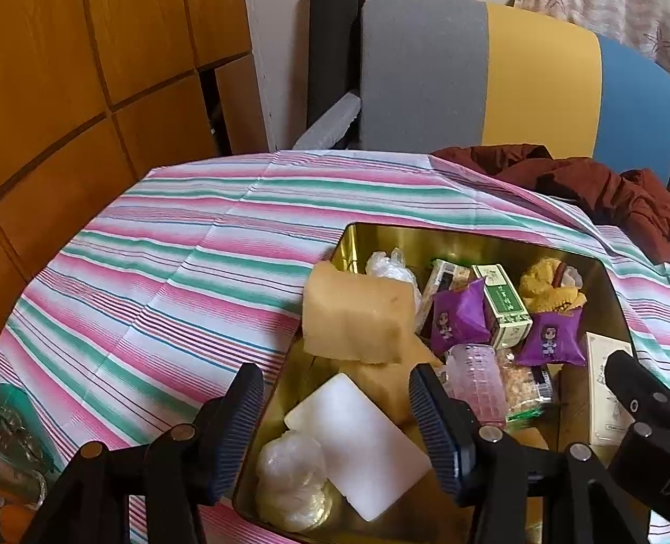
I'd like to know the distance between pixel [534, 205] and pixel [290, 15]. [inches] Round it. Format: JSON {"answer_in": 46}
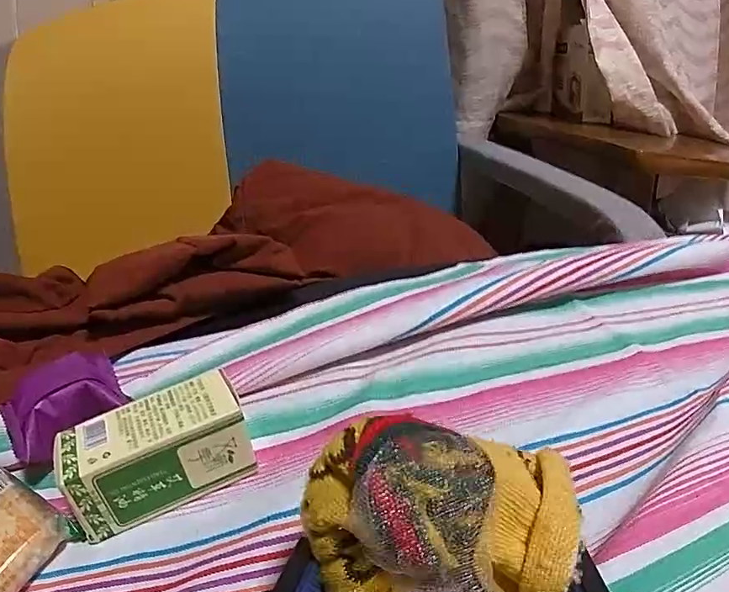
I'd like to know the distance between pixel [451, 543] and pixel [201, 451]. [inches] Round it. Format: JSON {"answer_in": 4}
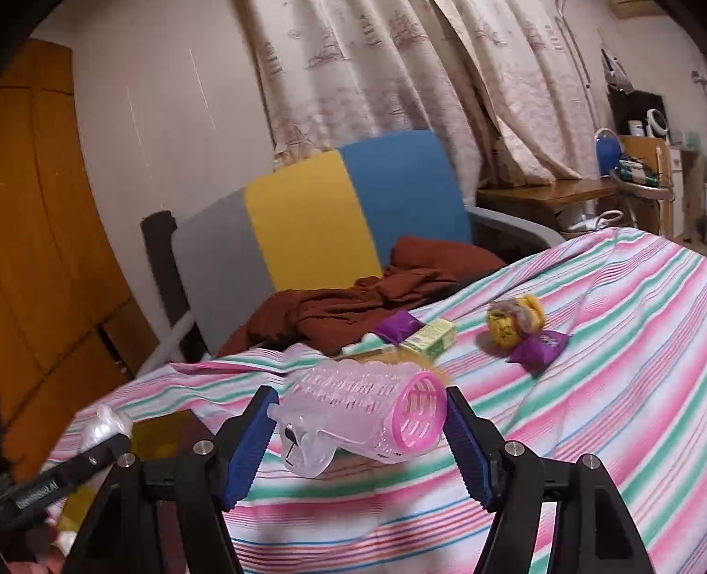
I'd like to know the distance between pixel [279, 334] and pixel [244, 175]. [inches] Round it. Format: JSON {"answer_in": 37}
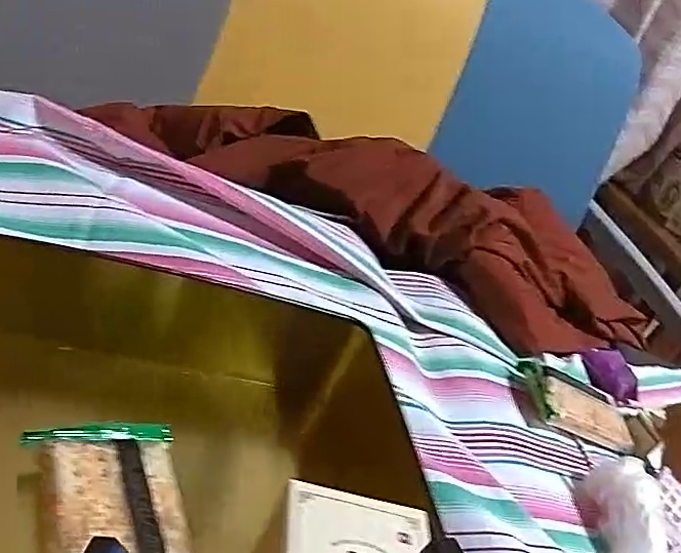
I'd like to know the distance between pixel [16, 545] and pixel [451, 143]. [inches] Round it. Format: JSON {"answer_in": 38}
